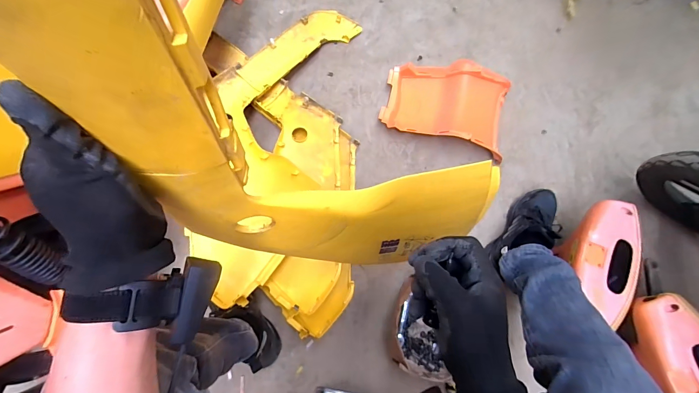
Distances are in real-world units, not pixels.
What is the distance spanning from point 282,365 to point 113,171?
64.8 centimetres

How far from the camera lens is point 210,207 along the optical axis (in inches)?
12.12

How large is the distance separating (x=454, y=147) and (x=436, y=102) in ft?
0.453

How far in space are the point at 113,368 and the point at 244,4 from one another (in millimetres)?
1125

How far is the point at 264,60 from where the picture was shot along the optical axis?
895mm

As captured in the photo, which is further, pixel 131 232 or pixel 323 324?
pixel 323 324

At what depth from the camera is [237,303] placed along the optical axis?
63.9 centimetres

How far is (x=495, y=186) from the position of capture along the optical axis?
1.458 ft

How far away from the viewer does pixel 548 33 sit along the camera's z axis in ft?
3.308

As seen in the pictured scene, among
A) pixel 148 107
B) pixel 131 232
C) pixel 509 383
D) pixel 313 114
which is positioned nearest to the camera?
pixel 148 107

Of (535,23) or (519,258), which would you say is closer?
(519,258)

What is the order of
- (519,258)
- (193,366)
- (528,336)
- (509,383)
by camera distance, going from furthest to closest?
(519,258), (528,336), (193,366), (509,383)

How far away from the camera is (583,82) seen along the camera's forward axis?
96.7 cm

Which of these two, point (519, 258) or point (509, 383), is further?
point (519, 258)

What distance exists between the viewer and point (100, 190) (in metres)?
0.211

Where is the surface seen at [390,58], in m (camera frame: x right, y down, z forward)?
(0.127, -0.431, 0.991)

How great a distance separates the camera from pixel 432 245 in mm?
311

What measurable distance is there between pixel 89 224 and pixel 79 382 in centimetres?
10.8

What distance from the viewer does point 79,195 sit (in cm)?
20.7

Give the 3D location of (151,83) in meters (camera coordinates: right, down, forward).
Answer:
(-0.106, -0.060, 0.170)

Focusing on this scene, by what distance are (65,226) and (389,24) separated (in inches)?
41.12

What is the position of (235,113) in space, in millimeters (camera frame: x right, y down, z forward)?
(-284, -209, 796)

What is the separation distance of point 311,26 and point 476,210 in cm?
79.4
